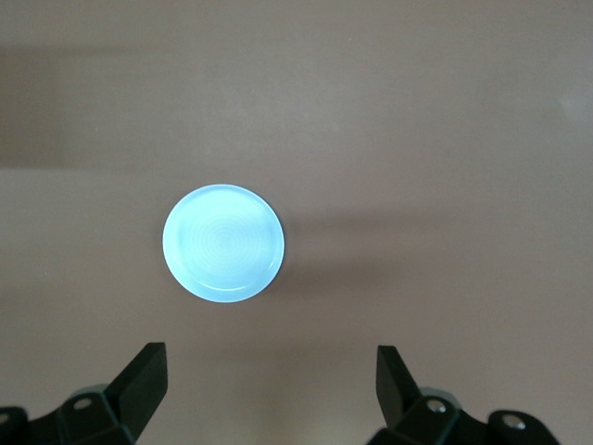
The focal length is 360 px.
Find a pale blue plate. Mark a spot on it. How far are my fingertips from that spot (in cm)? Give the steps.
Where the fingertips would meet: pixel (275, 354), depth ≈ 16.4 cm
Pale blue plate: pixel (223, 236), depth ≈ 55.8 cm
Ahead = object depth - fingertip depth = 55.8 - 16.4 = 39.4 cm
Right of the fingertips ≈ -10.6 cm
Down from the fingertips ≈ -4.0 cm
Distance = √(ahead² + right² + down²) = √(39.4² + (-10.6)² + (-4.0)²) = 41.0 cm
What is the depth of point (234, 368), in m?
0.597
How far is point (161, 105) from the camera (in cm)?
52.5
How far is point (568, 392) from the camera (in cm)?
61.0
